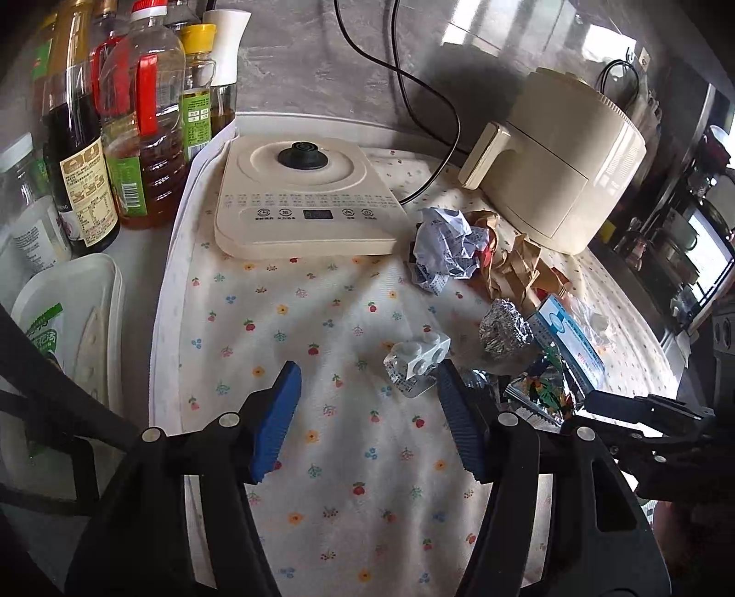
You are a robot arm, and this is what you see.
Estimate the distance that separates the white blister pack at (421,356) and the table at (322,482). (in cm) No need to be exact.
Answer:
9 cm
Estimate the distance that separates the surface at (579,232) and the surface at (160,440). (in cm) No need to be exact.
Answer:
50 cm
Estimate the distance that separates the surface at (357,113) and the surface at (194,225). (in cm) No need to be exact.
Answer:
31 cm
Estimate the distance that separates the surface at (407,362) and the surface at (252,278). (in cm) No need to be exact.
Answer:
12 cm
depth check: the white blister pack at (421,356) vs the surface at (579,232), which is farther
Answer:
the surface at (579,232)
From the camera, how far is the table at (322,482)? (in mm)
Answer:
122 mm
